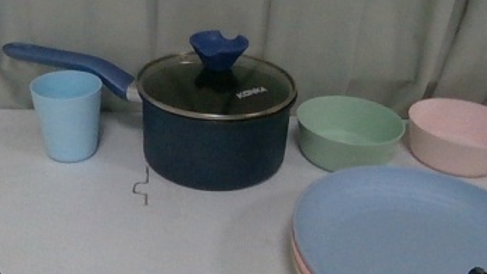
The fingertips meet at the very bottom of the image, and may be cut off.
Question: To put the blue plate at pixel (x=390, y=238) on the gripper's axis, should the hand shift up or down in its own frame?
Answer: down

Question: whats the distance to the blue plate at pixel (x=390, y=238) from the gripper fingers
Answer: 17.5 inches

